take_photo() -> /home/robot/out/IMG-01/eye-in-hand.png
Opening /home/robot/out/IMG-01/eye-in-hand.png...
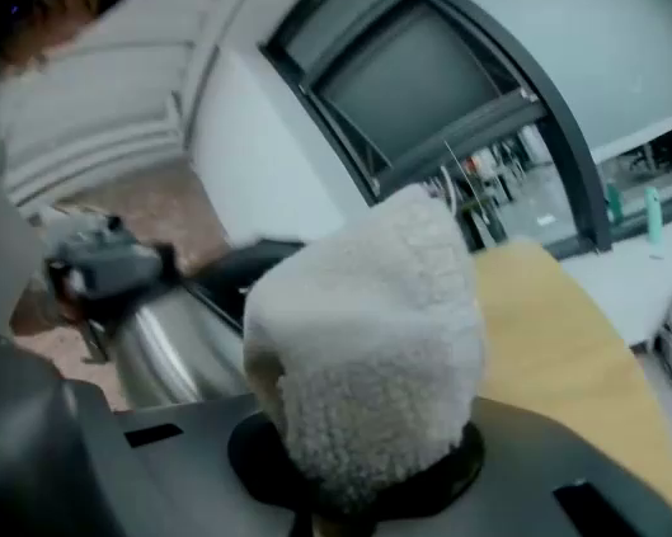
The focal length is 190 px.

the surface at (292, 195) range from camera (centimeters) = 91.0
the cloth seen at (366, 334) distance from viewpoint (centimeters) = 5.3
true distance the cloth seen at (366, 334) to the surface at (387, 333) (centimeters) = 0.6
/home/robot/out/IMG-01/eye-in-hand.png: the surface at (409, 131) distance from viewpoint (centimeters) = 87.8
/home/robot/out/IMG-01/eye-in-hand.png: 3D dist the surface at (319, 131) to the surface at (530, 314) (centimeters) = 113.1
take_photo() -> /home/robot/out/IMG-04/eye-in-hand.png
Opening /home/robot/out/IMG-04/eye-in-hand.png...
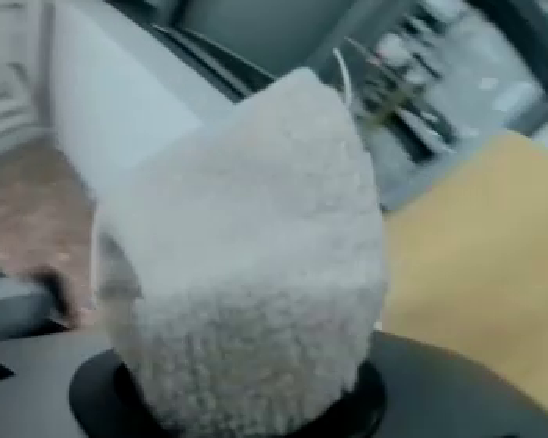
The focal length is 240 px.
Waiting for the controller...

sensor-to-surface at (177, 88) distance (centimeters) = 75.5
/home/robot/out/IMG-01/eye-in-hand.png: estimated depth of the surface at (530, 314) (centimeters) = 16.2
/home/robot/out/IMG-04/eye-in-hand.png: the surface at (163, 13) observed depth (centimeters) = 77.5
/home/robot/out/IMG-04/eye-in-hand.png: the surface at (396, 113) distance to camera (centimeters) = 147.7
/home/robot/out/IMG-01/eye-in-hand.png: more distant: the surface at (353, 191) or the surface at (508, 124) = surface at (353, 191)
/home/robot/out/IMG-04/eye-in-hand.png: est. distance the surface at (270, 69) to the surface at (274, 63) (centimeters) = 3.8
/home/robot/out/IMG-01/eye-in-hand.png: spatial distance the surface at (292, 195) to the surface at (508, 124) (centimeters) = 98.4
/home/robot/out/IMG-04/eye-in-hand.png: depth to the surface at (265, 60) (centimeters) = 96.9
